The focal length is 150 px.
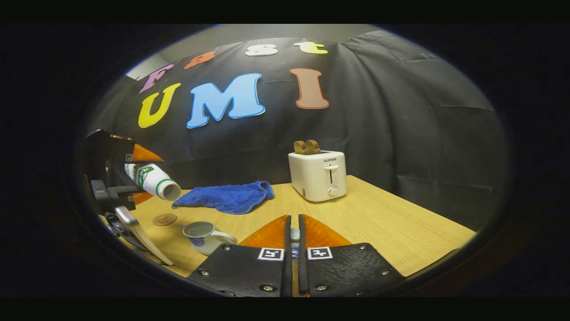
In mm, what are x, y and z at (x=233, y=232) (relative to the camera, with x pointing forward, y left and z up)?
(261, 110, -169)

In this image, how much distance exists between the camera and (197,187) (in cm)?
60.6

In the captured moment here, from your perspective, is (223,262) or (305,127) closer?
(223,262)

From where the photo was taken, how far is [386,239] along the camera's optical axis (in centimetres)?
16.5

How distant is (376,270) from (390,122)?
64.2 centimetres

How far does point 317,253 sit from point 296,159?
37.7 centimetres

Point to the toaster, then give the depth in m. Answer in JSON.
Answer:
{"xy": [318, 173], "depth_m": 0.356}

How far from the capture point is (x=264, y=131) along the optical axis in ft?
1.885

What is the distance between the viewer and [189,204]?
0.403 metres

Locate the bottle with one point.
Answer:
(153, 181)

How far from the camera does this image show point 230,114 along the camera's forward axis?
55.1 cm

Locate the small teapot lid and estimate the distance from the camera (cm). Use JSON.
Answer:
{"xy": [293, 235], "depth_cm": 10.0}

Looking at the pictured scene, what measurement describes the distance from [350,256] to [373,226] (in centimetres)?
22.4

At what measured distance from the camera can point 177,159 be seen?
0.576 m

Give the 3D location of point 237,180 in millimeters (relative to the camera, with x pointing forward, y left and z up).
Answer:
(609, 204, -95)

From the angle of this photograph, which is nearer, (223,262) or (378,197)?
(223,262)

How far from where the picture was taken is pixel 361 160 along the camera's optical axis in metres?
0.590

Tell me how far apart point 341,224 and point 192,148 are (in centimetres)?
65.5

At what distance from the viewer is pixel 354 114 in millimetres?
576

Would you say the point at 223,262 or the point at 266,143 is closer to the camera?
the point at 223,262
